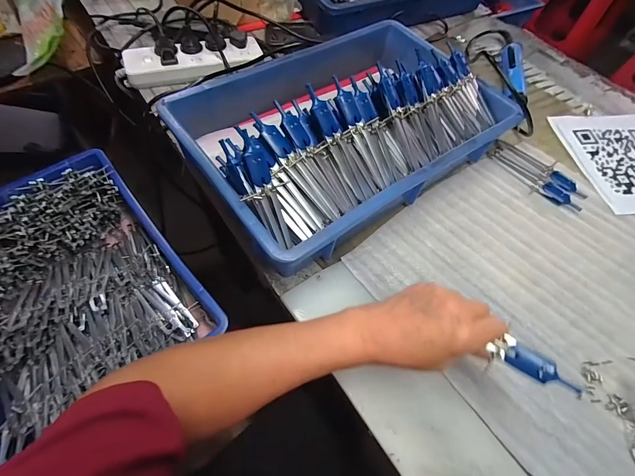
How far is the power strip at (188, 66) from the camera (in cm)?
56.3
